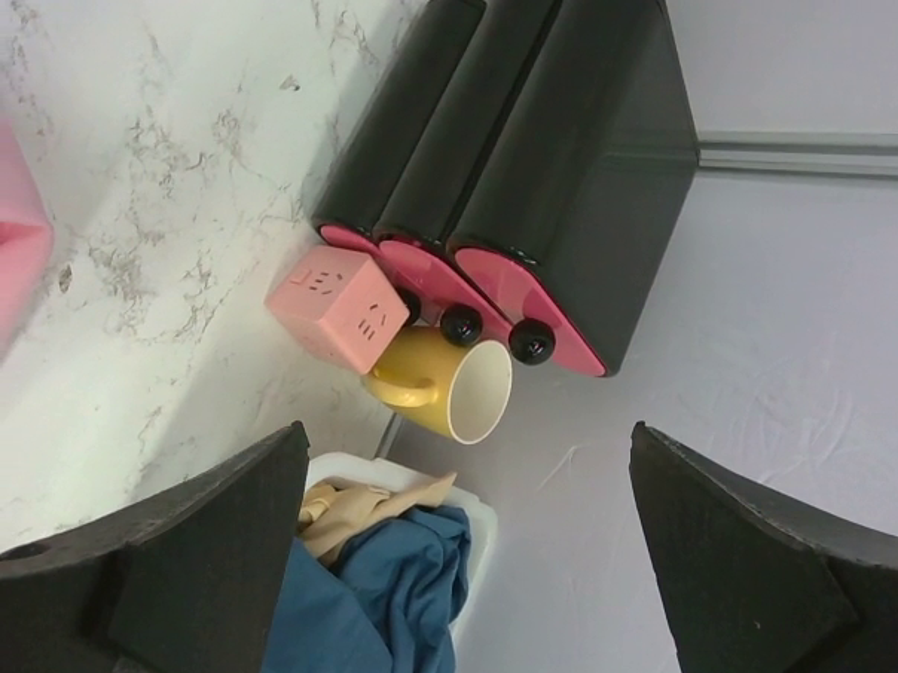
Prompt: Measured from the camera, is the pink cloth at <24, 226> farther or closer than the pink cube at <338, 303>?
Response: Closer.

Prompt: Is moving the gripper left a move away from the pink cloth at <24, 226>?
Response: No.

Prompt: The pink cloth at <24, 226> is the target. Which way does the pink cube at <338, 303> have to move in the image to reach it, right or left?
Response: Left.

